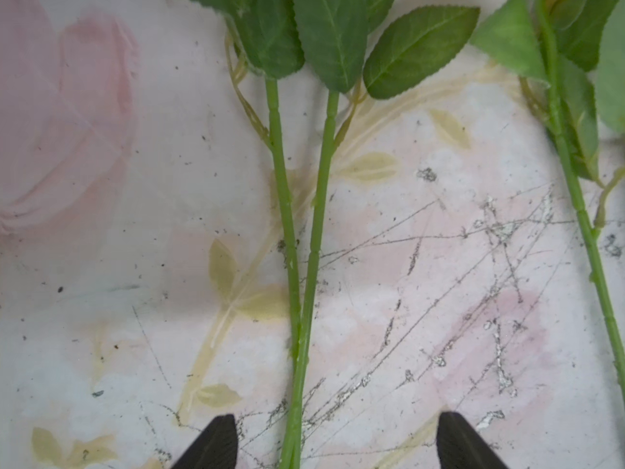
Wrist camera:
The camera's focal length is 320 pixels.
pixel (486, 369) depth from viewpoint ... 166 mm
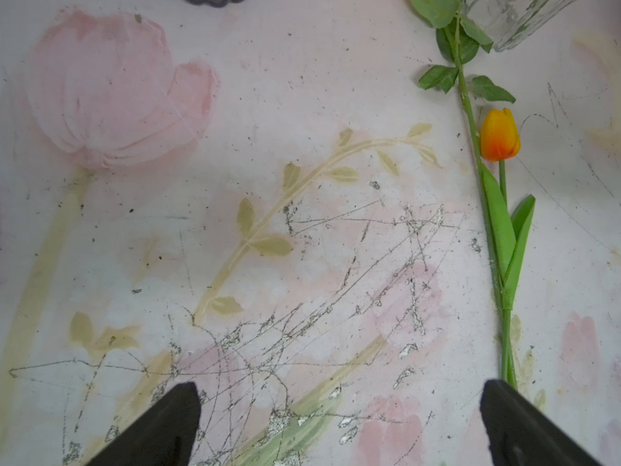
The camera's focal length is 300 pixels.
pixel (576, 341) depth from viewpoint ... 279 mm
